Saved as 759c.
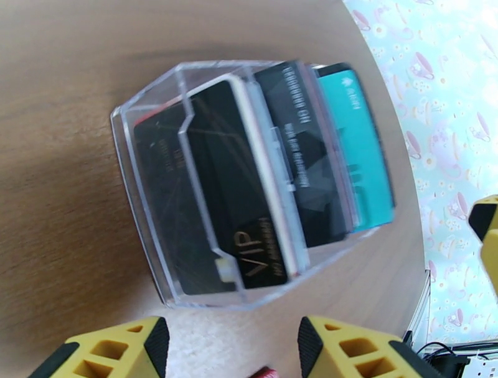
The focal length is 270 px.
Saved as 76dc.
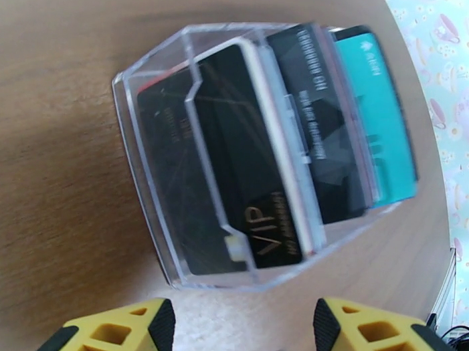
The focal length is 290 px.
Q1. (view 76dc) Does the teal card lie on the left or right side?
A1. right

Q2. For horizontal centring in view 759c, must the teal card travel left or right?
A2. left

